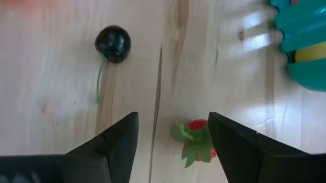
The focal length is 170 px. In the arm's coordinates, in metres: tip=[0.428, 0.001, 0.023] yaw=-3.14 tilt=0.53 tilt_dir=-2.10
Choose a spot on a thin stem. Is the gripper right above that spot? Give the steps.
Thin stem: at (99, 82)
Going straight down, the gripper lands at: (164, 115)
Offset right in the image ≈ -0.052 m
Offset up in the image ≈ 0.026 m
Image right, in the arm's axes = (cos(yaw), sin(yaw)) = (cos(-3.14), sin(-3.14)) = (-1.000, -0.002)
Image up, in the arm's axes = (-sin(yaw), cos(yaw)) = (0.002, -1.000)
Move = offset right × image right + offset up × image up = -0.052 × (-1.000, -0.002) + 0.026 × (0.002, -1.000) = (0.052, -0.026) m
Goal = tip + move = (0.428, 0.001) + (0.052, -0.026) = (0.480, -0.025) m
Length of the move = √(0.052² + (-0.026)²) = 0.058 m
Lined up (within 0.02 m)? 0.058 ≥ 0.02, so no
